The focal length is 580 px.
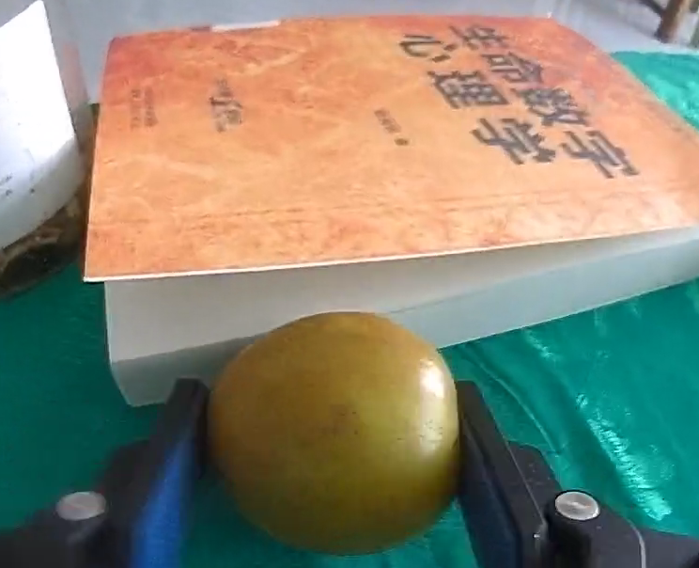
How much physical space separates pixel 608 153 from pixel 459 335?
0.07 m

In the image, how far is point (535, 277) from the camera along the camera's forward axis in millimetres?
142

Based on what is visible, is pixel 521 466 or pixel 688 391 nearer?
pixel 521 466

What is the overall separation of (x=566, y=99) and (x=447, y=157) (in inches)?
2.62

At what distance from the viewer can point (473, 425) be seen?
0.10 meters

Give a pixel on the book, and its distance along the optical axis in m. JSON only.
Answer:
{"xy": [378, 149], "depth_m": 0.145}

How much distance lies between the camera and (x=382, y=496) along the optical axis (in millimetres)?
94

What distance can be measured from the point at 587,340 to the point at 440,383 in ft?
0.26

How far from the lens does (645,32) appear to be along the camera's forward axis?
1427mm

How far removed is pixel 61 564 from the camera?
0.06 meters

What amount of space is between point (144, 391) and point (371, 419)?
0.06 metres

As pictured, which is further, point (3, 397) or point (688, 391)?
point (688, 391)

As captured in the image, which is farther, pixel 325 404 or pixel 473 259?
pixel 473 259

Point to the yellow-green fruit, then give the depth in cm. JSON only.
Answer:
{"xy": [335, 432], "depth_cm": 9.3}

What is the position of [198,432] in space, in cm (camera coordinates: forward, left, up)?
(10.3, 2.8, -2.8)

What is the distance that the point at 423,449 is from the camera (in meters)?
0.10

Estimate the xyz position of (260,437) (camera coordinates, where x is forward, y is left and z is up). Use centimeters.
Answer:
(9.6, 1.5, -2.6)

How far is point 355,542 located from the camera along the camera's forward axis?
0.10 meters

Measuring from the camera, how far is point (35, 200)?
0.450ft
